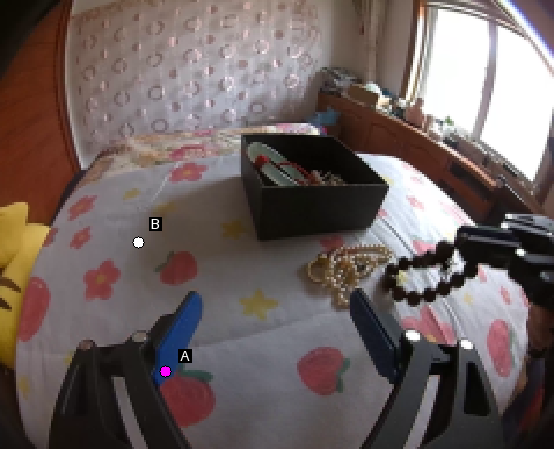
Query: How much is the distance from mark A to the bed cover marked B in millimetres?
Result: Measured in 3D, the distance from mark A to the bed cover marked B is 152 mm.
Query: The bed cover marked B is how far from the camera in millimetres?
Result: The distance between the camera and the bed cover marked B comes out to 174 mm.
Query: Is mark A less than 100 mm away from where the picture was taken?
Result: yep
